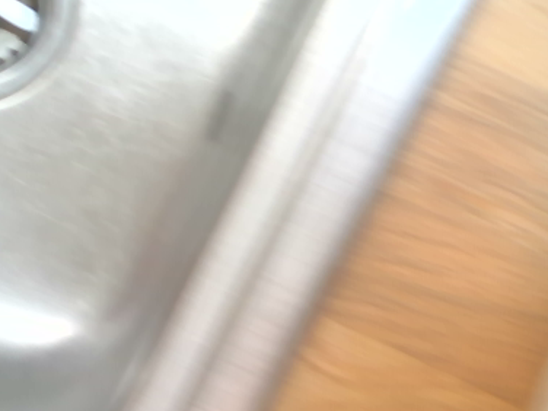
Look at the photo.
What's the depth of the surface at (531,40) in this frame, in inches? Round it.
12 in
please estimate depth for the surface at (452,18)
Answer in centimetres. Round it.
31 cm
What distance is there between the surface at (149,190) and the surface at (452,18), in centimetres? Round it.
22 cm
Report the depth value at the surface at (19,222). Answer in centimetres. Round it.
47 cm
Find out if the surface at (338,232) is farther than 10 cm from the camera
Yes
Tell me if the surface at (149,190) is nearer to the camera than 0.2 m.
No
